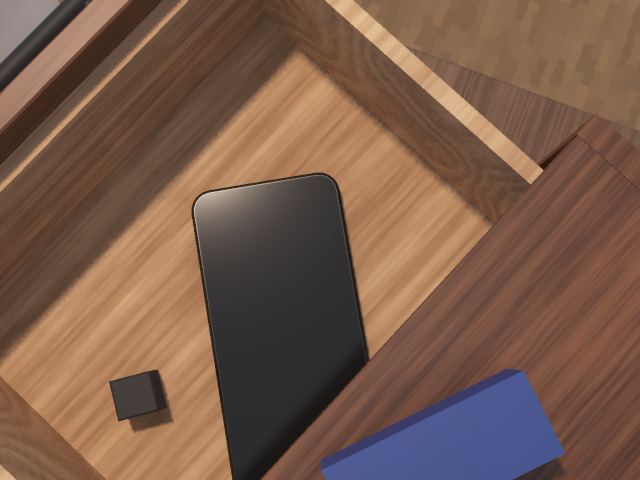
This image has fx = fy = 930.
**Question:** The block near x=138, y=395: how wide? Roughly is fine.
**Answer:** approximately 2 cm

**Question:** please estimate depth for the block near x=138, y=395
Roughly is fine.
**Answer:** approximately 44 cm

